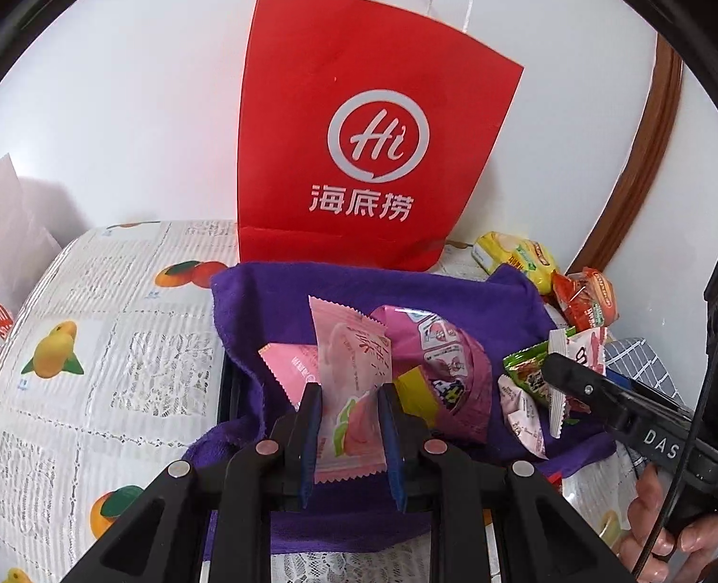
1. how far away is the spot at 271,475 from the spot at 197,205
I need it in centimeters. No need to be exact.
roughly 37 cm
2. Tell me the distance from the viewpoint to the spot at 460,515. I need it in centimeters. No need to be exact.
roughly 5 cm
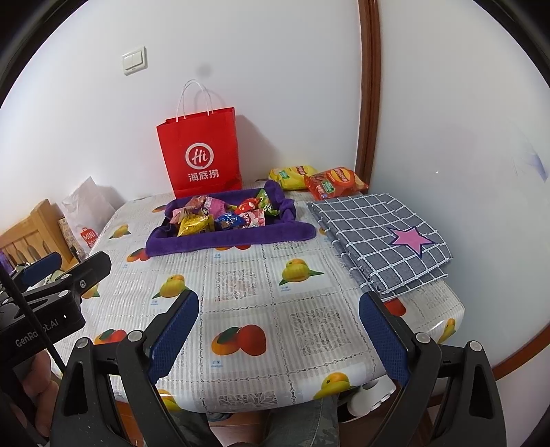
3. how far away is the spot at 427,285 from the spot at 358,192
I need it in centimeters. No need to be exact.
roughly 41 cm
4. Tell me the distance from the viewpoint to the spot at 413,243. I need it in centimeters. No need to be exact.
roughly 40 cm
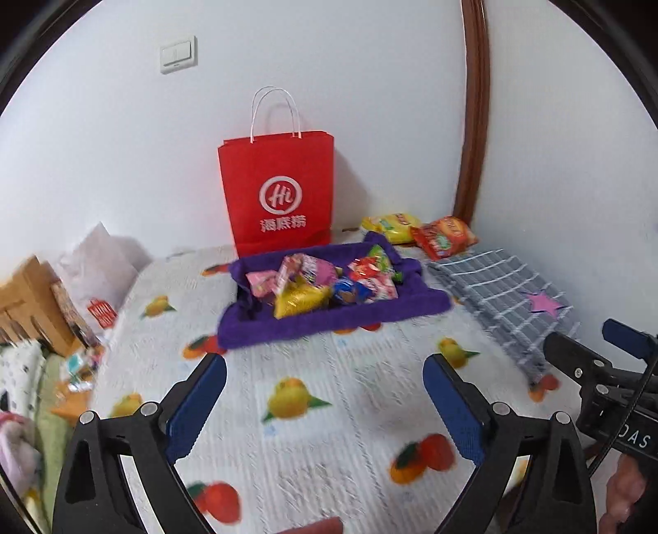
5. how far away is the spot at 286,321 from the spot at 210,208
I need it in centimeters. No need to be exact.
roughly 40 cm
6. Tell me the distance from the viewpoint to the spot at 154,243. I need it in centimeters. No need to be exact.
roughly 57 cm
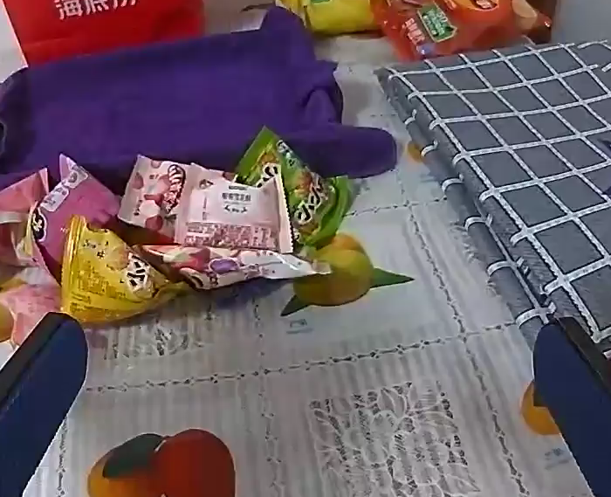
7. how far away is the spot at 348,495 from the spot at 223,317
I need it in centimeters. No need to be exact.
roughly 14 cm
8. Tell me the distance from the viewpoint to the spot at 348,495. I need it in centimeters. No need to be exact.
roughly 26 cm
